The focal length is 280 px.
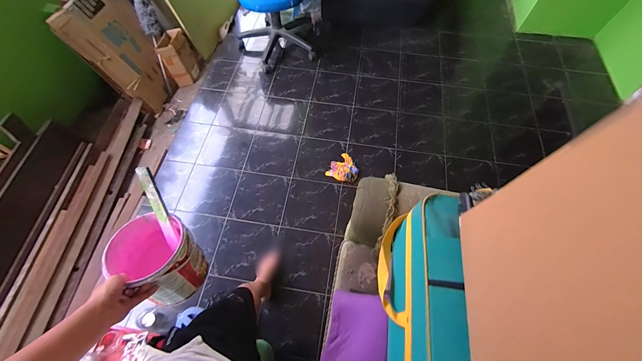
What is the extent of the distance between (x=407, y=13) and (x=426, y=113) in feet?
2.705

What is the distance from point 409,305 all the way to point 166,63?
2131 millimetres

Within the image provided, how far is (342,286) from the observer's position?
1035 mm

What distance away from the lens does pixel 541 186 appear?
0.438 meters

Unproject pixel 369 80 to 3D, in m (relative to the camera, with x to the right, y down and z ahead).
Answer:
(0.357, -0.737, 2.040)

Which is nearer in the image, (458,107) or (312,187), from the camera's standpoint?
(312,187)

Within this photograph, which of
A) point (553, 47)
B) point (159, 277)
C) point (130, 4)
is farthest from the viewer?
point (553, 47)

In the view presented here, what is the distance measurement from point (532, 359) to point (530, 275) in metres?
0.126

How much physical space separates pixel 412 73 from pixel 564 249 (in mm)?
1853

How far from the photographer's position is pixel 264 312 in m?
1.306

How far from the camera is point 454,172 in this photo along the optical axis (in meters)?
1.598

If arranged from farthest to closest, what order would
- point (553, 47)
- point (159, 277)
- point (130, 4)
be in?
point (553, 47)
point (130, 4)
point (159, 277)

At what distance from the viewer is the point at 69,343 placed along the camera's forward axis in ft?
1.453

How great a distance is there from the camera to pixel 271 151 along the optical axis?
5.603ft

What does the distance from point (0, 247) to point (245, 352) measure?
1.491 m

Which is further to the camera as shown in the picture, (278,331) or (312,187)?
(312,187)

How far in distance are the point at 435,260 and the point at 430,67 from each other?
1810mm

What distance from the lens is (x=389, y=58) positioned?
7.007 ft

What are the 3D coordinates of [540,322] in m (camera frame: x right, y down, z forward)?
(0.348, 0.226, 0.441)

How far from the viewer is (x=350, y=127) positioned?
1.782 metres

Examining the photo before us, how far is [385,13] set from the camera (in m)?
2.074

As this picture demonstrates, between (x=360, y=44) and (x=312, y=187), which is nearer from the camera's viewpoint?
(x=312, y=187)

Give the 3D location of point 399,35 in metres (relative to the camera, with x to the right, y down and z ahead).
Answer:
(0.605, -1.117, 2.136)
